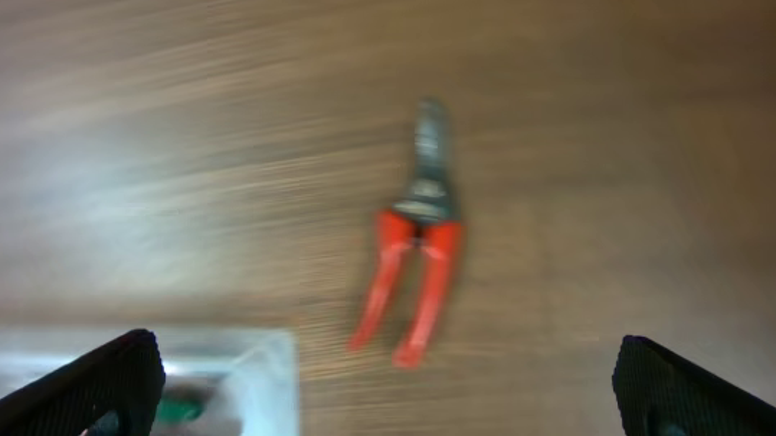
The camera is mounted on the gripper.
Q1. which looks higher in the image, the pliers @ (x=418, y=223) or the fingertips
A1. The pliers @ (x=418, y=223) is higher in the image.

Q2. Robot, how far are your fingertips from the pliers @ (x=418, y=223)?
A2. About 21.0 centimeters from the pliers @ (x=418, y=223).

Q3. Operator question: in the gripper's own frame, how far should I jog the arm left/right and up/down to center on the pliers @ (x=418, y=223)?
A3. Go 1.9 centimeters to the right and 7.8 centimeters down.

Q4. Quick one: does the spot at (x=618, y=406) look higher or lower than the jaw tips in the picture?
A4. In the picture, the spot at (x=618, y=406) appears lower than the jaw tips.

